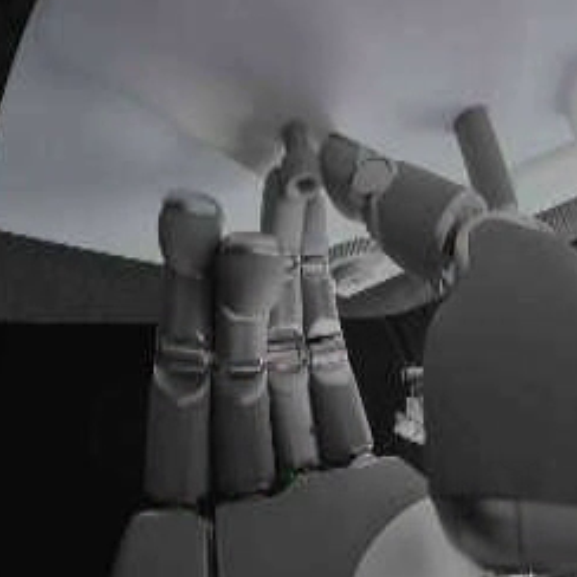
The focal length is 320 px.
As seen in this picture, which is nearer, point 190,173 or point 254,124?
point 254,124

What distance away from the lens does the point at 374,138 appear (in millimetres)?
131

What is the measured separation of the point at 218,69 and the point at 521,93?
0.134 m

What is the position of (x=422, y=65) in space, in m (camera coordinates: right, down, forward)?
(0.045, -0.066, 0.097)

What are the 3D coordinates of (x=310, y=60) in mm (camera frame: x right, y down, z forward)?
(5, -58, 92)

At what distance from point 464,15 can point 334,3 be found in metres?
0.045

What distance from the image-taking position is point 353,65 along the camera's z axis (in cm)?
9.6

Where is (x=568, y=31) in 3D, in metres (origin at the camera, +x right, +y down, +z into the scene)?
(0.107, -0.086, 0.077)

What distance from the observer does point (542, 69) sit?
0.098 meters

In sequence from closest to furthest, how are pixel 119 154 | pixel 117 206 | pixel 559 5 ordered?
1. pixel 559 5
2. pixel 119 154
3. pixel 117 206

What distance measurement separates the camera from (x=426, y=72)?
100 mm

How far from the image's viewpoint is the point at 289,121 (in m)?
0.114

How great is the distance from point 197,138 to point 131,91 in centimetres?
3.5

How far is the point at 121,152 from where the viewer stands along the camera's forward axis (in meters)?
0.118

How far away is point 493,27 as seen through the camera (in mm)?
81

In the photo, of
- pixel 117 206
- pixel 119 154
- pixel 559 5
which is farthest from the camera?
pixel 117 206

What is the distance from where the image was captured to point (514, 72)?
0.329 feet

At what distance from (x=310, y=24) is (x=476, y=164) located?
0.076m

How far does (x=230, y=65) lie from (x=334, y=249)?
0.174 m

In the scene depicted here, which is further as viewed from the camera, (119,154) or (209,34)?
(119,154)

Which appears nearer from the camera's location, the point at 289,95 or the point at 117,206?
the point at 289,95

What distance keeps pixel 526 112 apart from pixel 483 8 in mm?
79

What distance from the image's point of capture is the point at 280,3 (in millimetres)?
74
